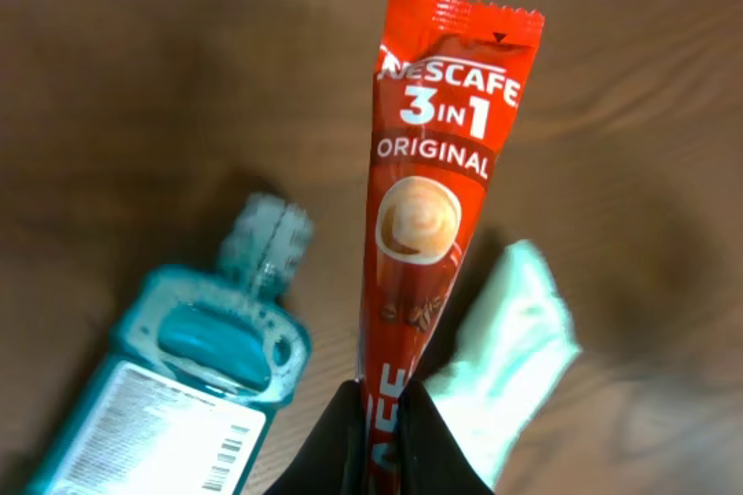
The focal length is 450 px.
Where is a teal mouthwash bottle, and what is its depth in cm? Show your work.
Position in the image: (198, 373)
Edge pixels: (117, 325), (275, 412)
Size in pixels = √((275 − 117)² + (412 − 325)²) = 180 px
Physical size ≈ 7.3 cm
Depth = focal length × physical size / size in pixels = 450 × 7.3 / 180 = 18.2 cm
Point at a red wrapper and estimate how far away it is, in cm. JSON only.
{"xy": [461, 73], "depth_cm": 7.5}
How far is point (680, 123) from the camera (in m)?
0.37
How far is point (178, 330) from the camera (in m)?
0.17
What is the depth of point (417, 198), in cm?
7.4
